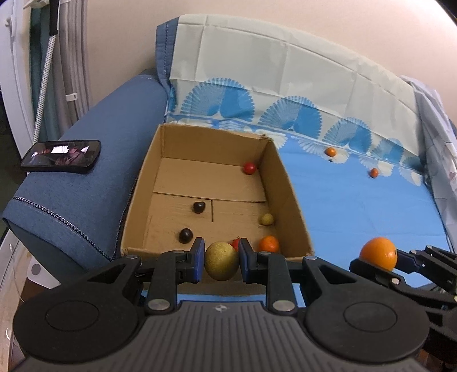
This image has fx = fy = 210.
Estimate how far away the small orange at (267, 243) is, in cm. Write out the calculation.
Physical size ≈ 3.9 cm
Edges: (258, 243), (279, 244)
Size in the image = √((279 − 258)² + (244 − 243)²) = 21 px
Depth = focal length × physical size ÷ size in the image = 210 × 3.9 ÷ 21 = 39.0 cm
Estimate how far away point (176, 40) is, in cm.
60.5
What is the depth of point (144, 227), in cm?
37.8
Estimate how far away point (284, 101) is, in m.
0.735
